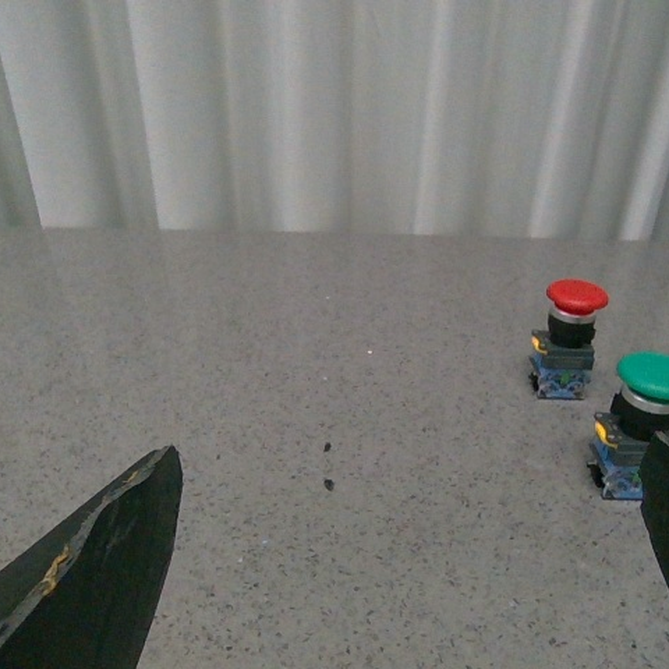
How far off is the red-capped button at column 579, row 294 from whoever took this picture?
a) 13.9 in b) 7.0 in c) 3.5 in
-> a
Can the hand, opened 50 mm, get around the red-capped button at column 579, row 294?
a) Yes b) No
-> a
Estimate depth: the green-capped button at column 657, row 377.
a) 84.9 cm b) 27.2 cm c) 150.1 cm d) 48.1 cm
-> b
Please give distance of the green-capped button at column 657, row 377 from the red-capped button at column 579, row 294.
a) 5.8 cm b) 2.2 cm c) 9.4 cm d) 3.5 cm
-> c
